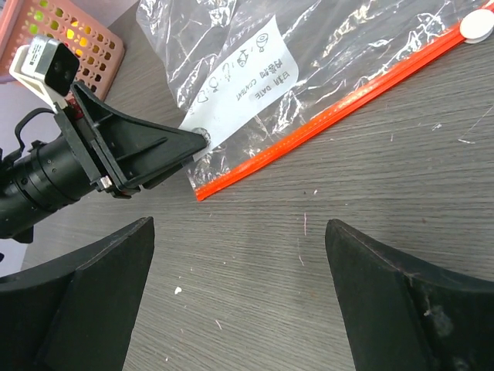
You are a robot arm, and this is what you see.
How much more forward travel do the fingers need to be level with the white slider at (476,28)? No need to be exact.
4 in
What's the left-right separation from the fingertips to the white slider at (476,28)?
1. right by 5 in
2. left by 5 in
1. right by 5 in
